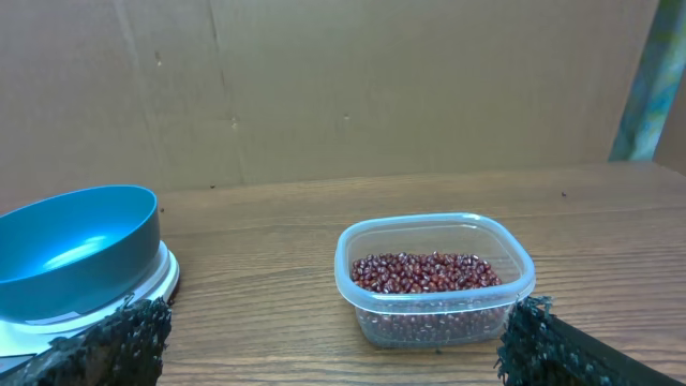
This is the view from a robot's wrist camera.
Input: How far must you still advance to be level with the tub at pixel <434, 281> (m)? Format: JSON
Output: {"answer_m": 0.175}
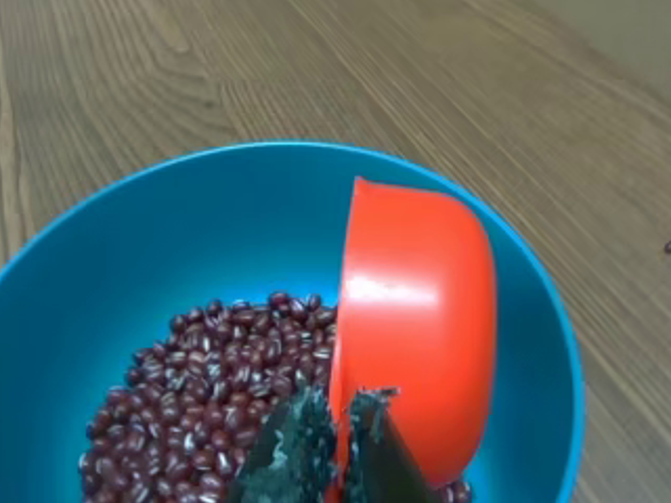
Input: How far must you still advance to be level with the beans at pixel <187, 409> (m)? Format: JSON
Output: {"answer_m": 0.098}
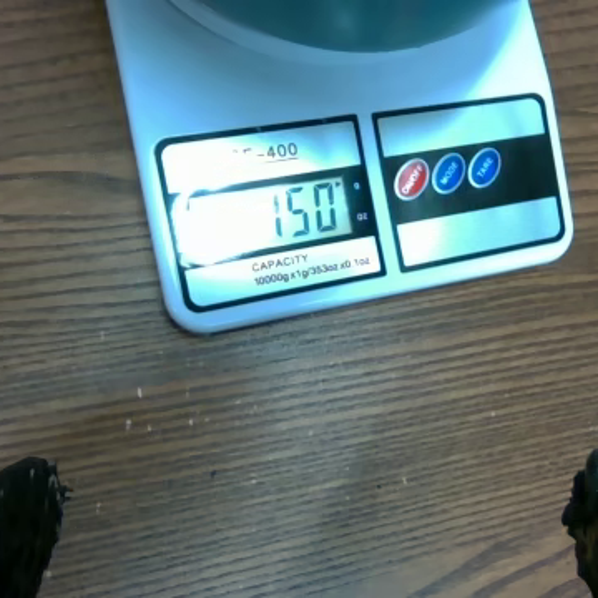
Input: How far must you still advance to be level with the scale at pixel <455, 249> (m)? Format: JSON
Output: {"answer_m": 0.111}
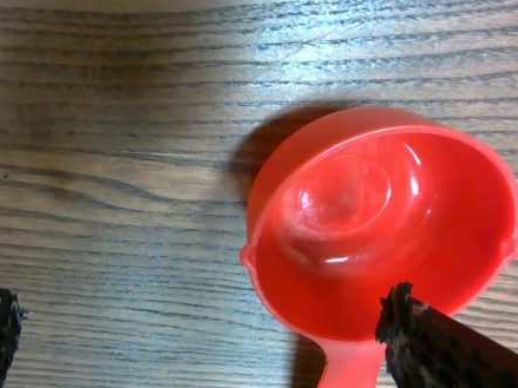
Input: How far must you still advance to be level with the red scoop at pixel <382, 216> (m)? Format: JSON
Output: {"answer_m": 0.029}
